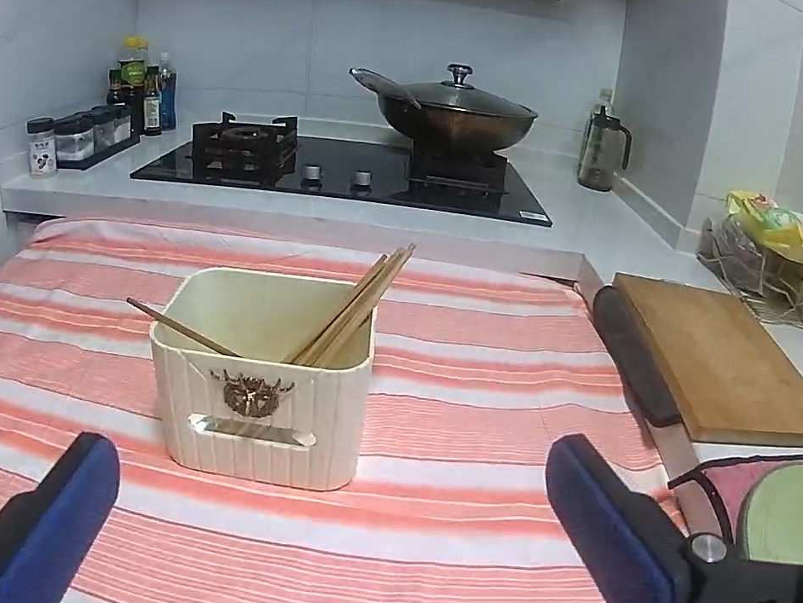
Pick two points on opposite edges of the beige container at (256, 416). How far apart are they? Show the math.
Physical size ≈ 15.2 cm
Edge pixels: (154, 364), (368, 390)
Size in pixels = √((368 − 154)² + (390 − 364)²) = 216 px
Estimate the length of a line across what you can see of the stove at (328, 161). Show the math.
Physical size ≈ 70.2 cm
Edge pixels: (184, 145), (524, 183)
Size in pixels = √((524 − 184)² + (183 − 145)²) = 342 px
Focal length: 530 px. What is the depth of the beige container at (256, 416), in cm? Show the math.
Depth = focal length × physical size / size in pixels = 530 × 15.2 / 216 = 37.3 cm
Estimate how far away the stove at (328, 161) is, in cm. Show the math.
Depth = focal length × physical size / size in pixels = 530 × 70.2 / 342 = 108.8 cm
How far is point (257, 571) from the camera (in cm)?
32.4
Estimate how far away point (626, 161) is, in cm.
104.1
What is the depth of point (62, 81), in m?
0.967
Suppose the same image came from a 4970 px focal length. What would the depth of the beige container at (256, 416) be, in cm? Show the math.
Depth = focal length × physical size / size in pixels = 4970 × 15.2 / 216 = 349.7 cm
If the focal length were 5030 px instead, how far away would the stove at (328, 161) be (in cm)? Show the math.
Depth = focal length × physical size / size in pixels = 5030 × 70.2 / 342 = 1032.5 cm
